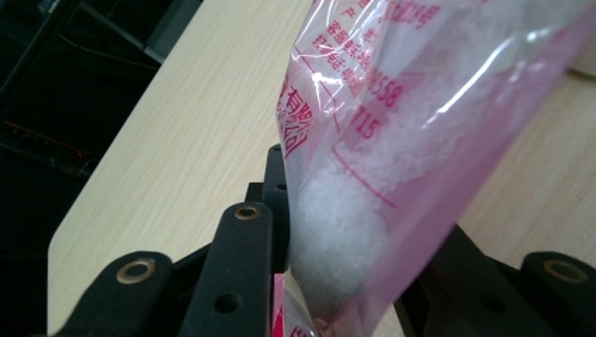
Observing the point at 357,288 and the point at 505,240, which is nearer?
the point at 357,288

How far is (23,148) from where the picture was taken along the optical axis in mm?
1376

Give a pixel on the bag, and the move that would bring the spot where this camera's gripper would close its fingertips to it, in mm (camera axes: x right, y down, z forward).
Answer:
[394, 141], offset (10, -8, -50)

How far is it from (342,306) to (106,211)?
1.292ft

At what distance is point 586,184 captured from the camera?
11.4 cm

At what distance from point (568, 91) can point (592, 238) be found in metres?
0.062

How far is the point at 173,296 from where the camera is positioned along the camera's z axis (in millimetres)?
61

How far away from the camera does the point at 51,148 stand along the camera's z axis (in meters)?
1.426

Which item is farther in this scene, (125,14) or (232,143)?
(125,14)

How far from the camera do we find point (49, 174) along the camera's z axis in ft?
4.108

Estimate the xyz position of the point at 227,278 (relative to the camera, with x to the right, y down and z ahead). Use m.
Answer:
(-0.013, 0.020, 0.055)

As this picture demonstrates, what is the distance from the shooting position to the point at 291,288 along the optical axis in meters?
0.080

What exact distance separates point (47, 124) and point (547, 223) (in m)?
1.786

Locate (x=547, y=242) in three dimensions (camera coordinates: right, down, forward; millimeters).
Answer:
(94, 28, 114)

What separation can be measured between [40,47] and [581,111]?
47.38 inches

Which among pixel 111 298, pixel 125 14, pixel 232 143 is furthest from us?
pixel 125 14

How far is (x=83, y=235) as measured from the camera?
0.393m

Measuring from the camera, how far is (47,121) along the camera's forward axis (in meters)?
1.377
